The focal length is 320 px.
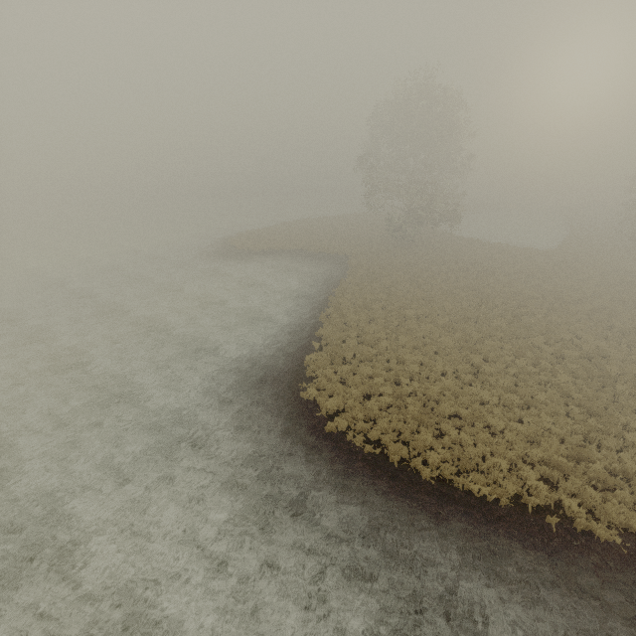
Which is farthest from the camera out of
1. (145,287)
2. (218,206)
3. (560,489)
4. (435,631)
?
(218,206)

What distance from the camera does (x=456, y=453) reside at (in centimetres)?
1249

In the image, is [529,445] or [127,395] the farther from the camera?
[127,395]

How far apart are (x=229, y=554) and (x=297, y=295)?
19649 mm

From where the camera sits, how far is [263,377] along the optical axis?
17.2 m

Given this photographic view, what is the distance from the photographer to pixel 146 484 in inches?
464

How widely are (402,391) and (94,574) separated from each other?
12.8 m

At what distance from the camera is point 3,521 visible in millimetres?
10688

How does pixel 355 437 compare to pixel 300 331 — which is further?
pixel 300 331

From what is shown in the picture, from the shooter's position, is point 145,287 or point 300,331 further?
point 145,287

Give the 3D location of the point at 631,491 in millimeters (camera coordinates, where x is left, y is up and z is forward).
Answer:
(-10992, -6079, 11148)

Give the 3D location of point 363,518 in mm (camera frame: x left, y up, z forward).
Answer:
(-1504, -6661, 10578)

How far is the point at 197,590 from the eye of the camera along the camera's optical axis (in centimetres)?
895

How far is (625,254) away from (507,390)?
3447cm

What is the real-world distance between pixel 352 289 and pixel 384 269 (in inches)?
228

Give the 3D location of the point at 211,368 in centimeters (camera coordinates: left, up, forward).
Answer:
(605, -284, 1800)

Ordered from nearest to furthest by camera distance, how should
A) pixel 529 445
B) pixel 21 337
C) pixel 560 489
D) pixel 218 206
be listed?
pixel 560 489 → pixel 529 445 → pixel 21 337 → pixel 218 206

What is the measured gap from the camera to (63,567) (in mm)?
9484

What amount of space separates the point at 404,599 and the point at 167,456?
31.7 ft

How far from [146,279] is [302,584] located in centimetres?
2913

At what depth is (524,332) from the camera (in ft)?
68.5
